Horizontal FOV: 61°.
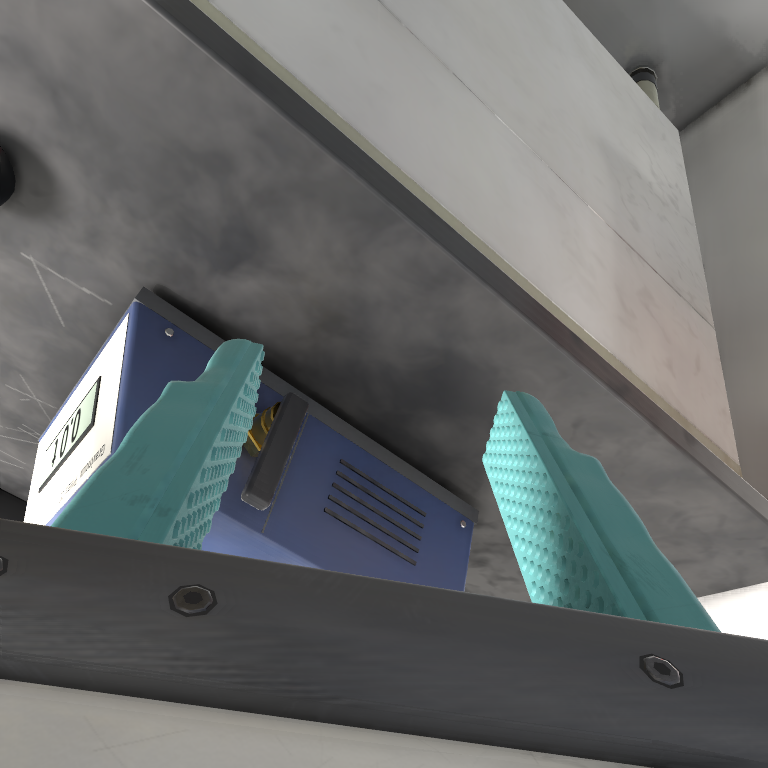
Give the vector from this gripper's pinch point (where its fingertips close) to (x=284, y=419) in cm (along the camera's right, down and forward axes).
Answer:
(-5.6, 1.5, 19.4)

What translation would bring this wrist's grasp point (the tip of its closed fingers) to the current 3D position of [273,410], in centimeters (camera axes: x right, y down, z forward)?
(-6.5, 1.0, 20.4)

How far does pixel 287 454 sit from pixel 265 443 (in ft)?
0.046

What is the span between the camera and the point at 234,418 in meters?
0.139

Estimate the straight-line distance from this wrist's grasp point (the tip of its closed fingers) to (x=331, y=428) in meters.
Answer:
0.278

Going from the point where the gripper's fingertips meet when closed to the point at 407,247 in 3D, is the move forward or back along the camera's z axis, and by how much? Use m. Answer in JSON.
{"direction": "forward", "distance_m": 0.172}

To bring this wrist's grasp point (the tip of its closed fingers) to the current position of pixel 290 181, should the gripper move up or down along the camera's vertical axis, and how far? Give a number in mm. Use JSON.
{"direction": "up", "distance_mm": 113}

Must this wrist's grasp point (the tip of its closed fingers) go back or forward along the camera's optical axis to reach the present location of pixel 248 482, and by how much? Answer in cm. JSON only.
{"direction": "forward", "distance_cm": 16.4}

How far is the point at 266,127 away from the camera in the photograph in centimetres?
32.4

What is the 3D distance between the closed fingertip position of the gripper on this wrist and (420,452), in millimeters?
311

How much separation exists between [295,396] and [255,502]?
0.074 meters

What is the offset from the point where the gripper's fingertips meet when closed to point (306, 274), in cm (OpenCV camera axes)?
(-4.5, -7.2, 20.2)

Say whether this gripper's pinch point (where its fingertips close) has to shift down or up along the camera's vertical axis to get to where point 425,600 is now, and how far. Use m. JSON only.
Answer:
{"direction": "down", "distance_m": 0.018}

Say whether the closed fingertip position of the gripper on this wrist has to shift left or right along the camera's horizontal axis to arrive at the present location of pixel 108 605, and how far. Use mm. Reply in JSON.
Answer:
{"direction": "left", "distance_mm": 25}

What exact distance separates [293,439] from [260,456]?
0.080ft

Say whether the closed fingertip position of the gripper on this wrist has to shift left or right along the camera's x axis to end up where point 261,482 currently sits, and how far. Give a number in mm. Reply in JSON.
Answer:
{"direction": "left", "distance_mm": 65}

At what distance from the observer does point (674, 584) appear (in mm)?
106

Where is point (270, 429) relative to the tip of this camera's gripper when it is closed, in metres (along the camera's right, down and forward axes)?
(-0.064, 0.020, 0.190)

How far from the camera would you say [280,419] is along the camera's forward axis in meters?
0.378

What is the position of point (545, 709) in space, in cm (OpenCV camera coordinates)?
(1.5, 3.1, 6.2)
